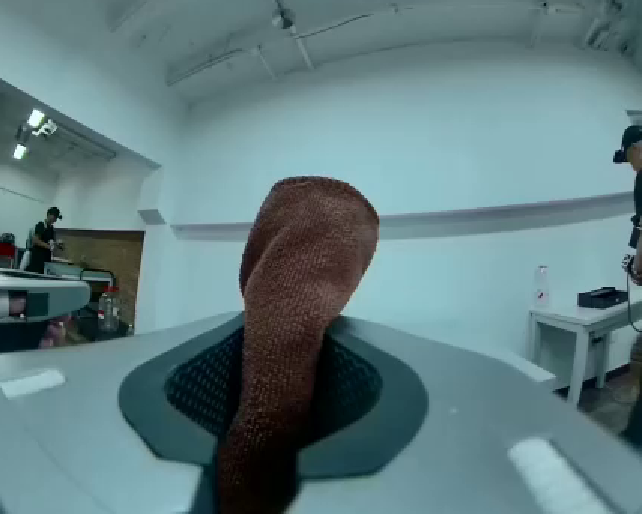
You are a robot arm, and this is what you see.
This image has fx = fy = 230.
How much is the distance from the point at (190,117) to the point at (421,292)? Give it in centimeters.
288.3cm.
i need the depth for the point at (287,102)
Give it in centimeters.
170.3cm.
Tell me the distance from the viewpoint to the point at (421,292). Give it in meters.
1.528m.
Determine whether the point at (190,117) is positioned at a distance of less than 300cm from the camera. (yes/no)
Yes.
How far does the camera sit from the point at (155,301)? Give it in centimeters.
186.8cm.
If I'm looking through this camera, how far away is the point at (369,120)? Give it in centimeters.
151.7cm.
